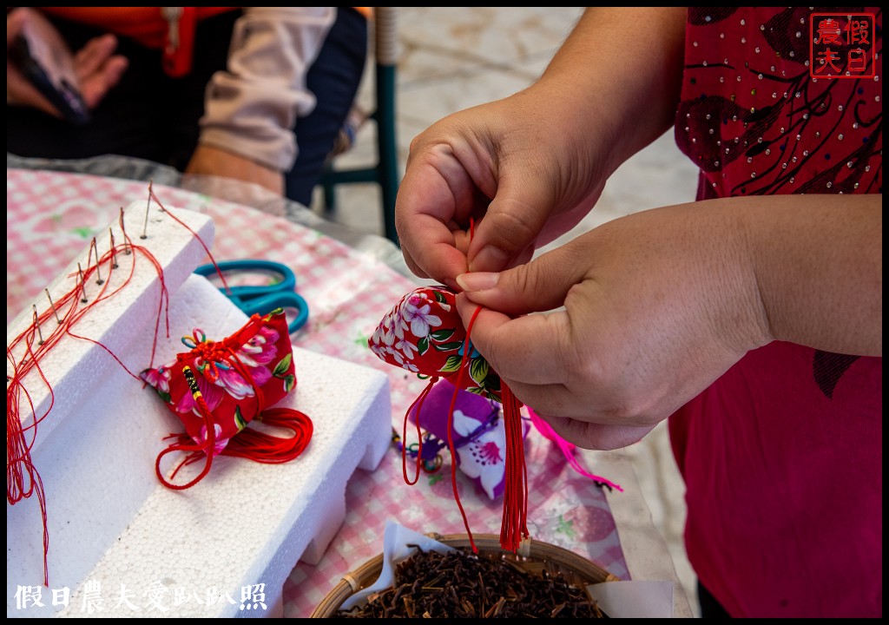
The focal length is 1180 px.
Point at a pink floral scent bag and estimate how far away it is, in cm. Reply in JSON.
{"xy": [232, 398], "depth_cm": 63.4}
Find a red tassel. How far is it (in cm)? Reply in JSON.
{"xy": [512, 463], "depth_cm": 57.8}
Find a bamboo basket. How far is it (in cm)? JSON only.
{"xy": [490, 549], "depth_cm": 61.9}
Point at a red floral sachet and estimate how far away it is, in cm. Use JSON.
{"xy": [462, 366], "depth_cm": 57.0}
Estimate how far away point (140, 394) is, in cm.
64.9
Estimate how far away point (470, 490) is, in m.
0.690
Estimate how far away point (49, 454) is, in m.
0.602
